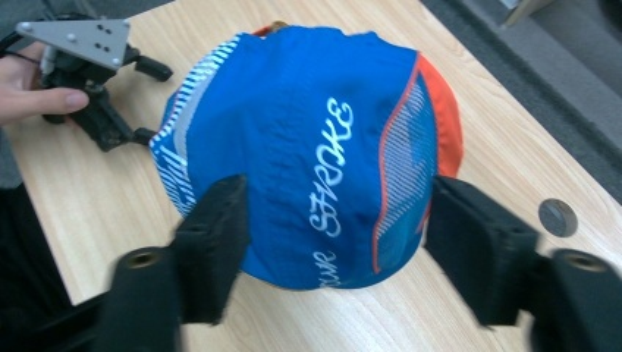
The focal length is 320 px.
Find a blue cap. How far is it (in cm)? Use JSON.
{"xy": [308, 147], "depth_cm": 12.9}
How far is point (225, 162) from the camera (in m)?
0.142
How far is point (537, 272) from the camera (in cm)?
6.8
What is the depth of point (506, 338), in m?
0.338
